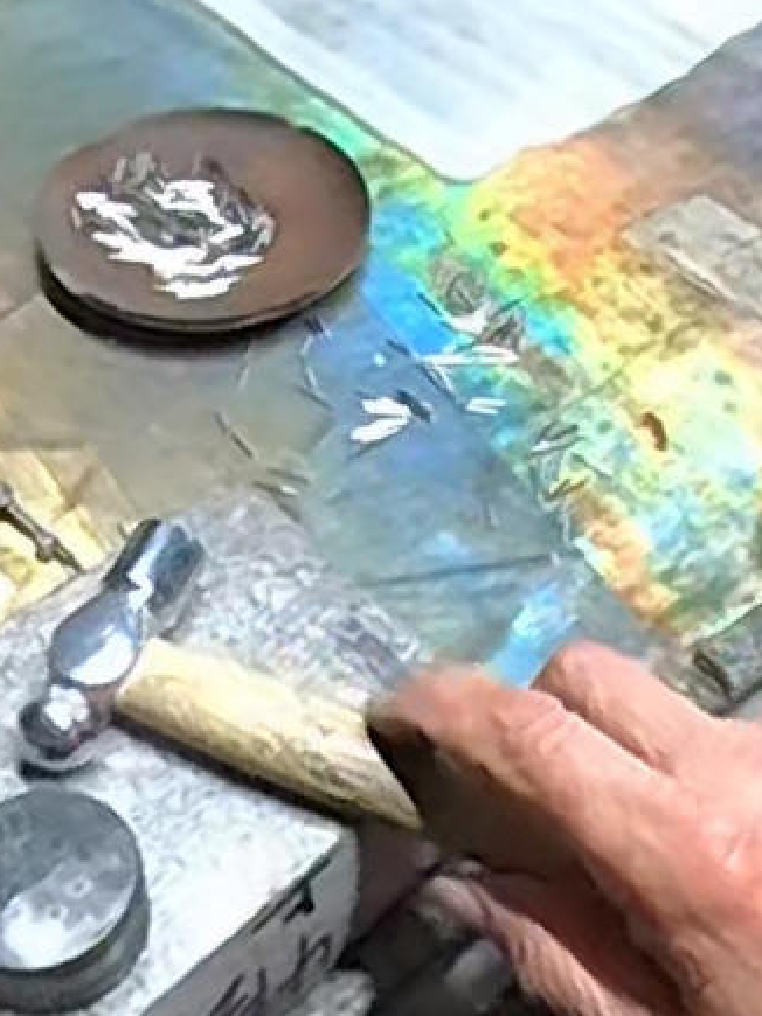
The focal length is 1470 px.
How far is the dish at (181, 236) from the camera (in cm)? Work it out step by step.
Opposite edges: (33, 221), (369, 221)
Actual size: about 12.0 cm
Size in the image = 369 - 33 = 336 px
Depth = focal length * actual size / size in the image = 1470 * 12.0 / 336 = 52.5 cm
